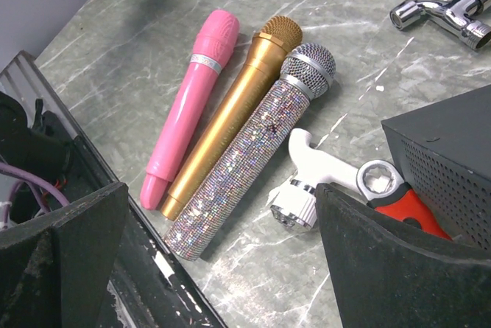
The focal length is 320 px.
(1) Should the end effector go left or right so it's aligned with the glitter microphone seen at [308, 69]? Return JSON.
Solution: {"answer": "right"}
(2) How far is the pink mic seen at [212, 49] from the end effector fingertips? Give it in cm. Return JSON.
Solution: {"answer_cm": 23.8}
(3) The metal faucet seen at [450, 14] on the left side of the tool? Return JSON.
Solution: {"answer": false}
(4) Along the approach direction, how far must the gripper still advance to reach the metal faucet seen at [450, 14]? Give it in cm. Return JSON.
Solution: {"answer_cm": 18.7}
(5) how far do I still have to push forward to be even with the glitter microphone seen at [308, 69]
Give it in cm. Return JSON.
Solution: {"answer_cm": 15.5}
